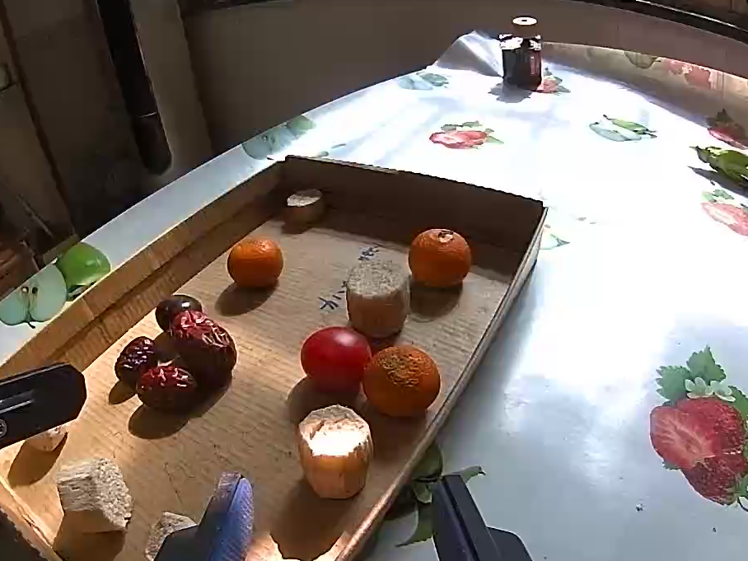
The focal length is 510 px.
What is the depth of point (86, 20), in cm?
143.2
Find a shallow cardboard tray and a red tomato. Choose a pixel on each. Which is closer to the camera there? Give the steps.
Shallow cardboard tray: pixel (306, 539), depth ≈ 18.4 cm
Red tomato: pixel (334, 356), depth ≈ 21.9 cm
Compare the depths: 18.4 < 21.9
Closer: shallow cardboard tray
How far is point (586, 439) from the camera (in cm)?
20.0
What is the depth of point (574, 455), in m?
0.20
